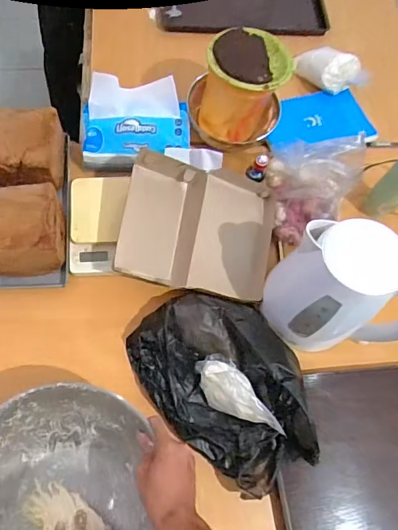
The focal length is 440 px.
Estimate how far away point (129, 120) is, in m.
0.720
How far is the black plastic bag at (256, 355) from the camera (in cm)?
64.1
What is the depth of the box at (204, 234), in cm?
72.6
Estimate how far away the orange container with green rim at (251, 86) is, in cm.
75.9
